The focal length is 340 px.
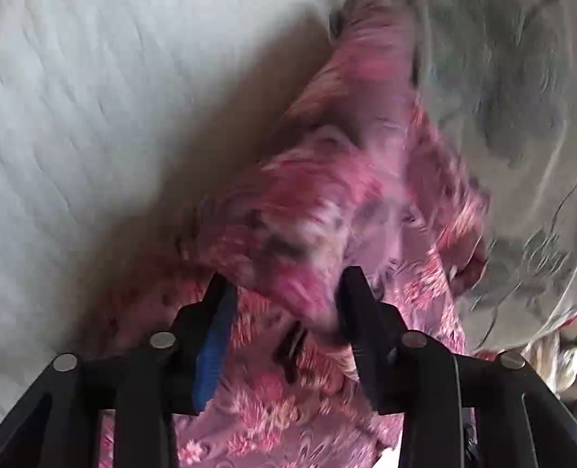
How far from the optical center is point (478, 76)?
0.663 ft

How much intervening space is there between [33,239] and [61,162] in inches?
1.04

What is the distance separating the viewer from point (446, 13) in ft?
0.585

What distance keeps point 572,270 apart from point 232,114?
17.63 inches

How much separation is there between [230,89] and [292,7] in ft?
0.241

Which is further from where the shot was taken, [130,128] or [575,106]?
[575,106]

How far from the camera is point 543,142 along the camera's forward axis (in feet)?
0.738

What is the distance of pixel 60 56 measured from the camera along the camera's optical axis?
80 mm

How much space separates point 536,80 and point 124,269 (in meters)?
0.295

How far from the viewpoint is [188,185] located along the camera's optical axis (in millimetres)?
131

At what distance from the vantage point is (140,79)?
106mm

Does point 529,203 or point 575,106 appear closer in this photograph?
point 575,106

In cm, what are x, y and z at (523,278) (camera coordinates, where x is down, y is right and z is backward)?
(6.5, 29.5, -35.1)

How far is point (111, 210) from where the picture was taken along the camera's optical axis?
10.7cm

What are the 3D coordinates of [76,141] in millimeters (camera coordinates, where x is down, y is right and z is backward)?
(-28, -70, -92)

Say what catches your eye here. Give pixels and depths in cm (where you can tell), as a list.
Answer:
- cloth (305,224)
- gray pillow (513,93): 20.3 cm
- bed (58,50): 7.8 cm

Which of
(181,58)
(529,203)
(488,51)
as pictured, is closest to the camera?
(181,58)

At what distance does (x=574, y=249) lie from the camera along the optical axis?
0.300 meters
